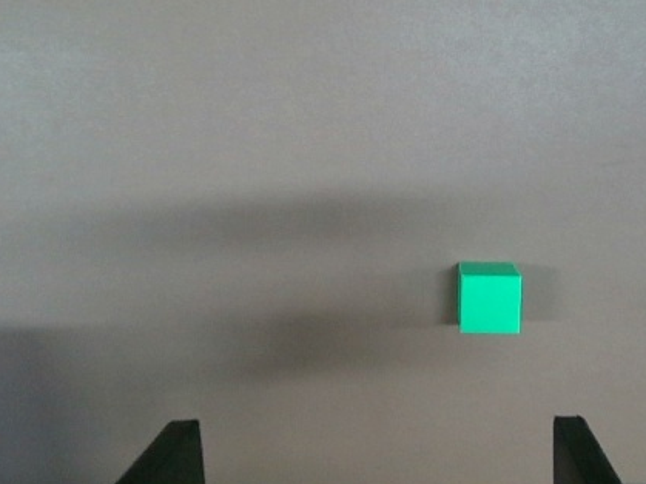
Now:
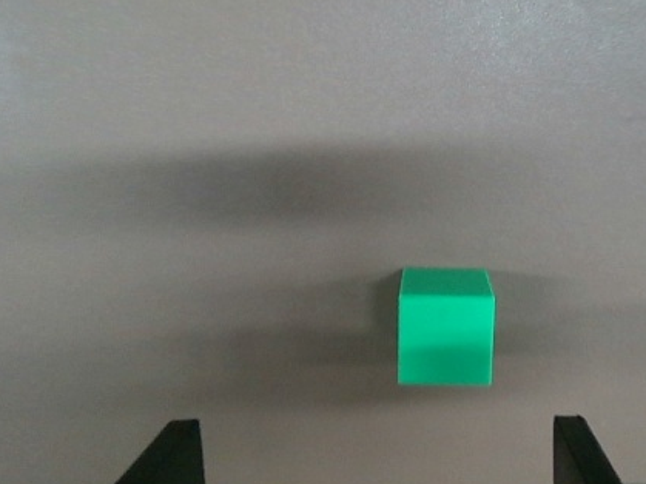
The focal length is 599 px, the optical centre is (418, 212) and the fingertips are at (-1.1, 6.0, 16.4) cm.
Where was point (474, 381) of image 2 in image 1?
[508, 330]
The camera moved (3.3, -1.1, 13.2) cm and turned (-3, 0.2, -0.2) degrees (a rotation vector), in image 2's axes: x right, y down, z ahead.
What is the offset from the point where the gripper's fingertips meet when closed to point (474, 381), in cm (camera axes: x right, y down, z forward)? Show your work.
In image 1: (508, 330)
Lens distortion: small
Corrected for the turn = (508, 330) rotated by (3, -0.2, 0.2) degrees = (505, 298)
Shift in y = 298 − 381 = -83 px
Pixels from centre = 298 − 212 = 86 px
Depth = (focal length × move down − pixels from centre × move ahead) / shift = (599 × (-1.1) − 86 × 13.2) / (-83) = (-658.9 − 1135.2) / (-83) = -1794.1 / (-83) = 21.6 cm
Right of the camera = (x − centre x) × depth / focal length = (474 − 418) × 21.6 / 599 = 2.0 cm
Down from the camera = (y − centre y) × depth / focal length = (381 − 212) × 21.6 / 599 = 6.1 cm
Offset = (right, down, depth) − fingertips = (2.0, 6.1, 21.6) − (-1.1, 6.0, 16.4) = (3.1, 0.1, 5.2) cm
Between the fingers? no
